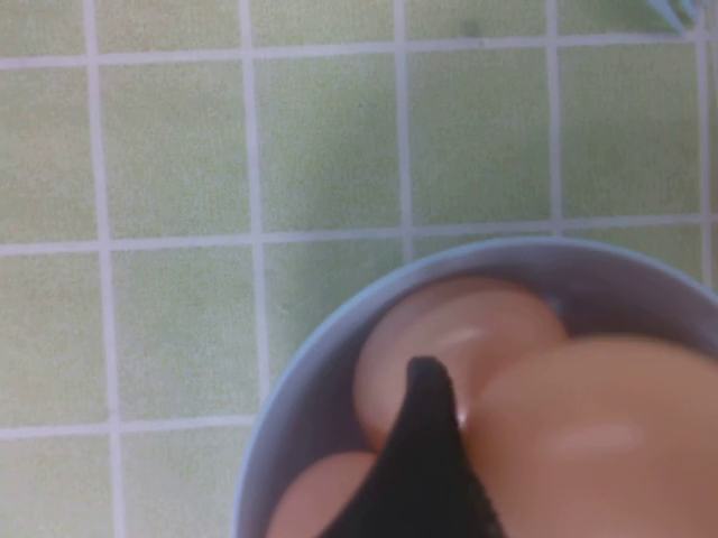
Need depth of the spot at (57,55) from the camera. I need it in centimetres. 18.4 centimetres
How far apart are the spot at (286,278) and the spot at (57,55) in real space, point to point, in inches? 3.4 inches
